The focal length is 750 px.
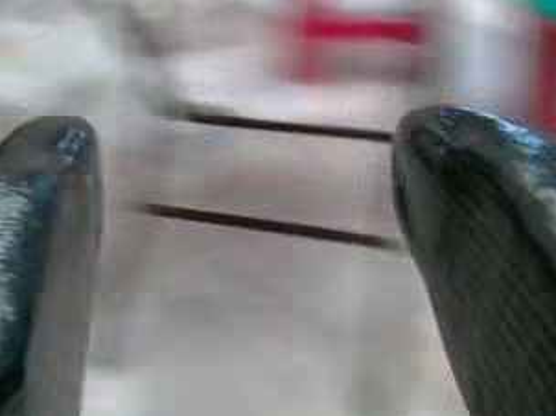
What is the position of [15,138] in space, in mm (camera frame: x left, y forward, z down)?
(29, 80, -8)

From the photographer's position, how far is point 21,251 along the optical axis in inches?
2.36

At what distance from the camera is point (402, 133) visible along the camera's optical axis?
0.10 meters

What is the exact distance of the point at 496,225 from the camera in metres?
0.07

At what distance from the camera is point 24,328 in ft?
0.18

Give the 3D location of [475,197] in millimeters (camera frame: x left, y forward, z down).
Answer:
(-19, 77, -1)

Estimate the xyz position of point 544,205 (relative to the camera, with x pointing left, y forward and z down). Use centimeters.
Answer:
(-2.3, 6.9, 0.0)

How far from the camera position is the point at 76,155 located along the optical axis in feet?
0.26

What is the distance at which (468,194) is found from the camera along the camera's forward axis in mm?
79

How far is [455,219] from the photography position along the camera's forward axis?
0.268ft

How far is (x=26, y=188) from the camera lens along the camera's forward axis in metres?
0.07

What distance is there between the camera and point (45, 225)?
6.3cm
